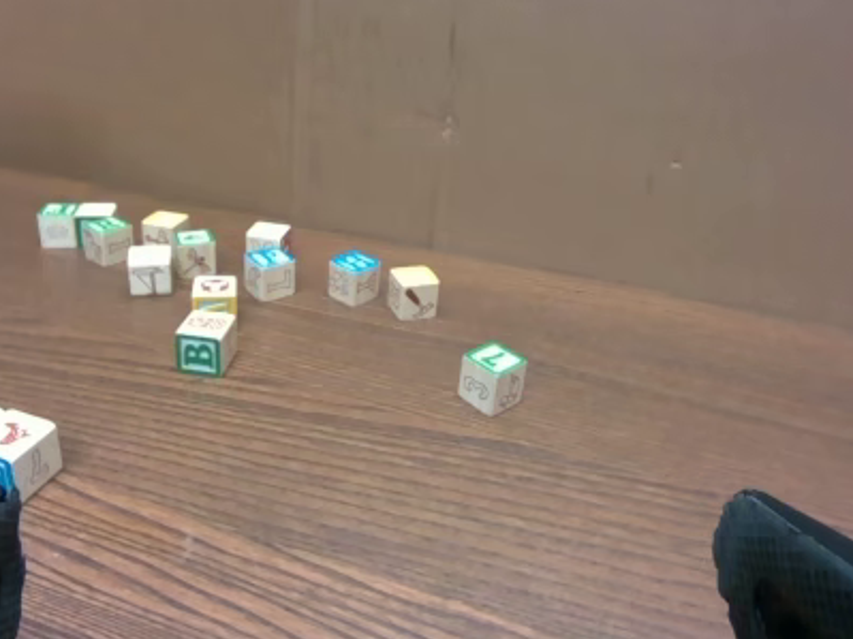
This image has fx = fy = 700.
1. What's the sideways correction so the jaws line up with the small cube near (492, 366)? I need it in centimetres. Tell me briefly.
Around 6.3 cm right.
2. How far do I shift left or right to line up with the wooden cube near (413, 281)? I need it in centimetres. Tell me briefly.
Close to 1.9 cm right.
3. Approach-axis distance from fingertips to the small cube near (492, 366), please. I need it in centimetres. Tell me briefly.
Around 28.7 cm to go.
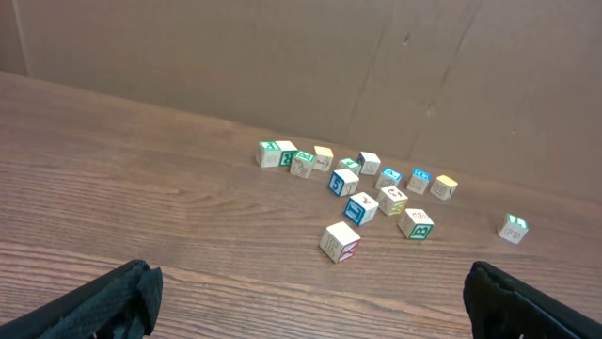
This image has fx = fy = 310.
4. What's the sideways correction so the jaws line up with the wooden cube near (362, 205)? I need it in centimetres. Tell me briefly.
Around 8.1 cm right.
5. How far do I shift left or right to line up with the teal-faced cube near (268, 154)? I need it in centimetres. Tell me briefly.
Close to 5.3 cm left.
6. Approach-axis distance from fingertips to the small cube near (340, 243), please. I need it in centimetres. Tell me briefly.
Around 19.5 cm to go.
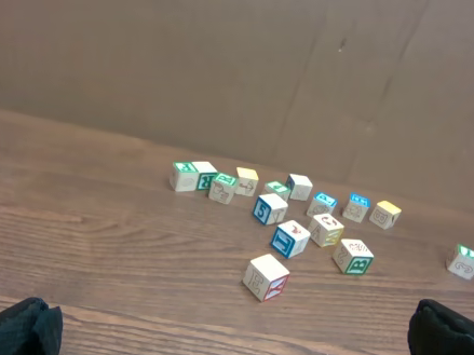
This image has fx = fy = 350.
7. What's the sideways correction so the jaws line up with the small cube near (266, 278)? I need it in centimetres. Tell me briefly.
Around 4.2 cm right.
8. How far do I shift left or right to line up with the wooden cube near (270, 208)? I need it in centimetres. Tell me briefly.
Close to 6.2 cm right.
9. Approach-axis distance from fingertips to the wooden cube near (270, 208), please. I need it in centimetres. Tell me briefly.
Around 33.2 cm to go.
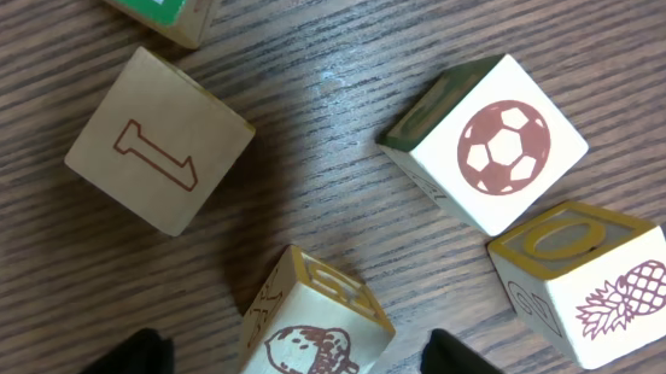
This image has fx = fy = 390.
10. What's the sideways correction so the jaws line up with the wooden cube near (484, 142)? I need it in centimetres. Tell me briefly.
Around 4.6 cm right.
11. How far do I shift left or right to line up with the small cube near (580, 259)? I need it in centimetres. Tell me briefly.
Close to 7.6 cm right.
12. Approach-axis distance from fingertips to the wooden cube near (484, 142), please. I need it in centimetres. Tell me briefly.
Around 1.5 cm to go.
